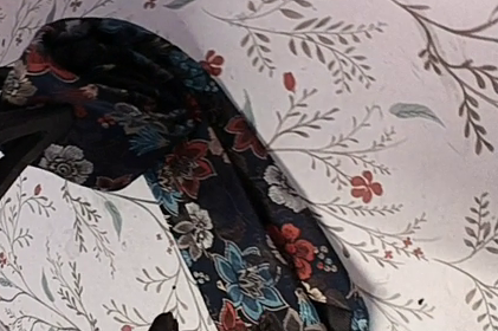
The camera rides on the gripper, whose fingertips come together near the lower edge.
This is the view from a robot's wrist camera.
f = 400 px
Q1. Must the end effector translate rightward to align with the fabric at pixel <155, 118>?
(A) Yes (B) No
A1. (B)

Q2. What forward distance along the gripper's axis separates the fingertips from the fabric at pixel <155, 118>?
(A) 10.7cm (B) 7.5cm
A2. (A)

Q3. How much up-down offset separates the fabric at pixel <155, 118> from the TCP's approach line in the tool frame (centimeters)?
A3. up by 0.8cm

